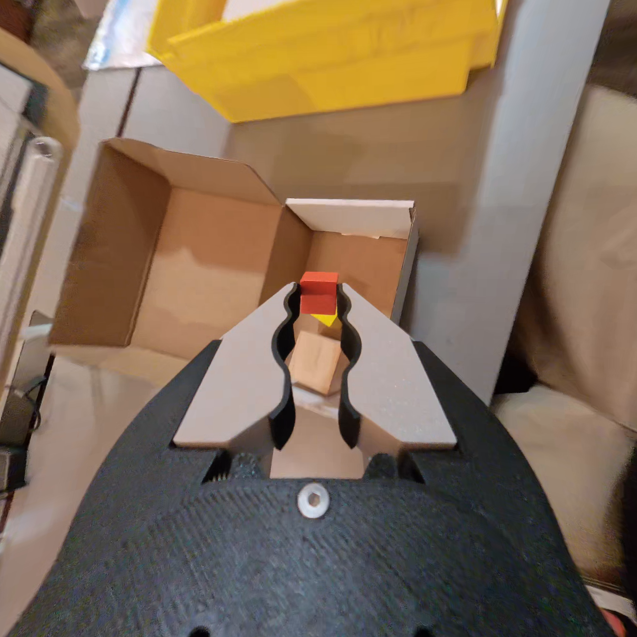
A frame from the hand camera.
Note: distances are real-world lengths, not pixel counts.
distance from point <34, 270> to point <44, 297> is roughly 33 cm
The segment joining point <8, 455> and point <318, 98> has a length of 66 cm.
Of point <318, 98> and point <48, 247>, the one sitting further away is point <48, 247>.
